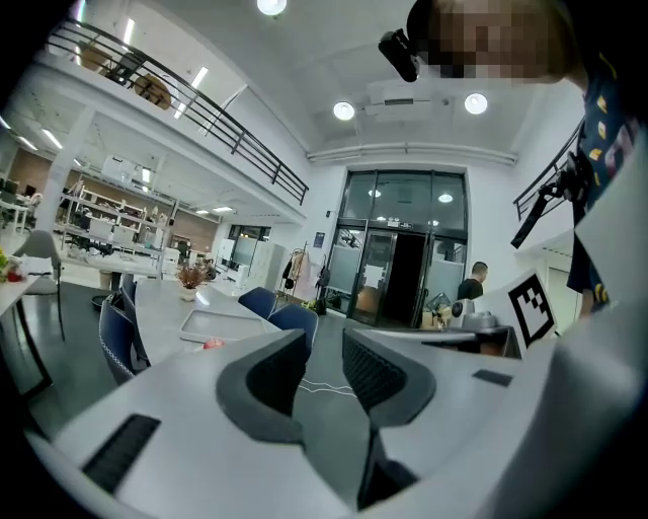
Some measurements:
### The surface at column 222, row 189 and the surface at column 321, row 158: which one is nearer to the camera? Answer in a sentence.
Of the surface at column 321, row 158 and the surface at column 222, row 189, the one nearer the lens is the surface at column 222, row 189.

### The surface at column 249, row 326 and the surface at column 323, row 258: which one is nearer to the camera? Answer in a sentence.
Of the surface at column 323, row 258 and the surface at column 249, row 326, the one nearer the lens is the surface at column 249, row 326.

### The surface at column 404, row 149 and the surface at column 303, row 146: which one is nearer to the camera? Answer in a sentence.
Of the surface at column 303, row 146 and the surface at column 404, row 149, the one nearer the lens is the surface at column 404, row 149.

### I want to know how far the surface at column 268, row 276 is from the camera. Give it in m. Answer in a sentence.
The surface at column 268, row 276 has a depth from the camera of 4.31 metres.

